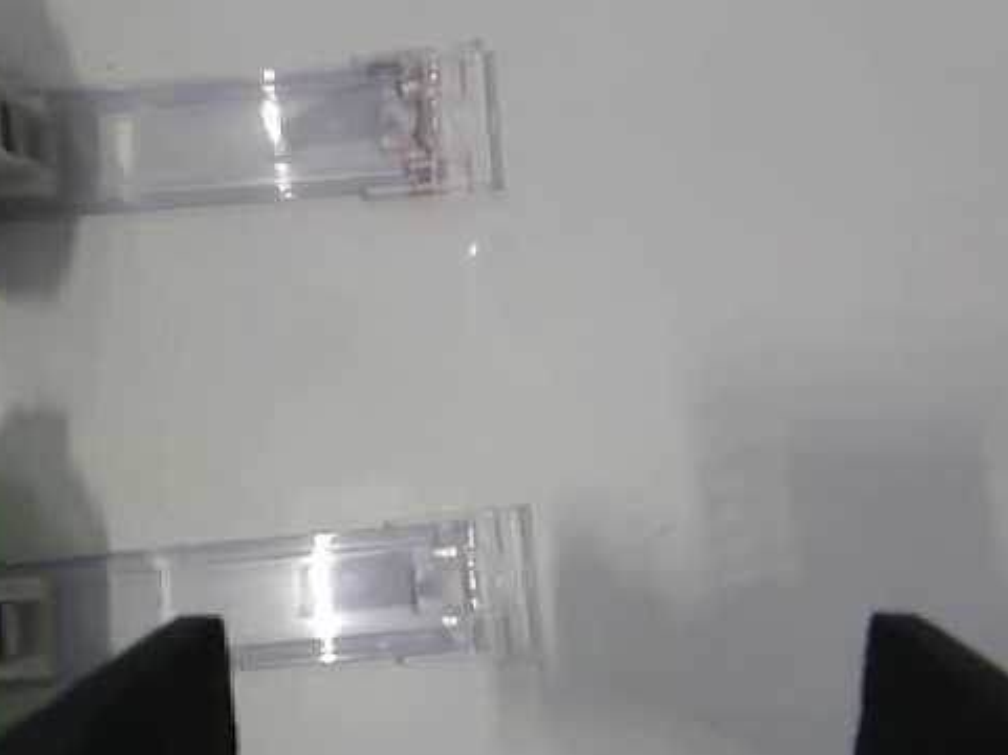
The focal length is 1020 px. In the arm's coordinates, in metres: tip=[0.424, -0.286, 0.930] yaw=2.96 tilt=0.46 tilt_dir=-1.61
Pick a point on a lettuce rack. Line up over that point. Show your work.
Lettuce rack: pixel (365, 590)
Spot straight below the gripper: (580, 610)
Gap right in the picture ≈ -0.057 m
Gap up in the picture ≈ 0.005 m
Picture right, in the arm's axes = (cos(yaw), sin(yaw)) = (cos(2.96), sin(2.96)) = (-0.984, 0.181)
Picture up, in the arm's axes = (-sin(yaw), cos(yaw)) = (-0.181, -0.984)
Move = gap right × picture right + gap up × picture up = -0.057 × (-0.984, 0.181) + 0.005 × (-0.181, -0.984) = (0.055, -0.015) m
Target = tip + move = (0.424, -0.286) + (0.055, -0.015) = (0.479, -0.301) m
Length of the move = √(0.055² + (-0.015)²) = 0.057 m
Lined up before the move (within 0.02 m)? 0.057 ≥ 0.02, so no
